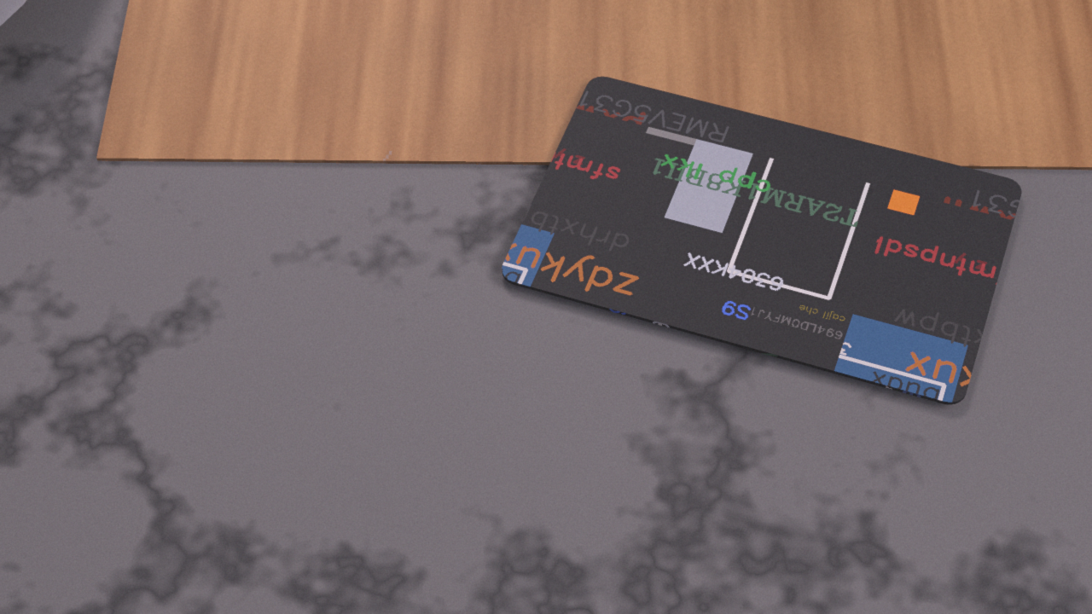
Operator: 50 centimeters — is the card located at (769,237) closer than that to the camera? Reply YES or NO.
Robot: YES
Operator: Depth reading at the surface at (822,185)? Give it in centimetres. Number only.
Robot: 37.4
Operator: Please report the distance between the lens and the surface at (461,394). Give it in centimetres. Number only.
Robot: 34.8
Operator: Can you tell how far the surface at (326,486) is from the camera? Give it in centimetres. Number only.
Robot: 33.7
Operator: how far is it the card located at (769,237) to the surface at (75,220)
Give it in centimetres. Number only.
Robot: 13.0
Operator: Which one's further back, the surface at (885,491) or the surface at (121,90)?
Robot: surface at (121,90)
Operator: Length of the straight line joining the surface at (822,185) and the surface at (641,214)? Give it in centimetres. Number only.
Robot: 3.5
Operator: Is the gap between the camera and the surface at (75,220) smaller than 20 centimeters? Reply YES or NO.
Robot: NO
